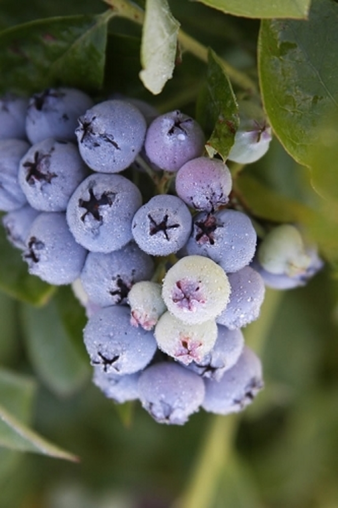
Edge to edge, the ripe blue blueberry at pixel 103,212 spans 1.6 centimetres.
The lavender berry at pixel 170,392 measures 1.4 centimetres across.
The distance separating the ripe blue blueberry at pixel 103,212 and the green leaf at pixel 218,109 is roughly 3.2 centimetres.
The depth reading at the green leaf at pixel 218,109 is 20.2 centimetres.
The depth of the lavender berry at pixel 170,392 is 20.1 centimetres.
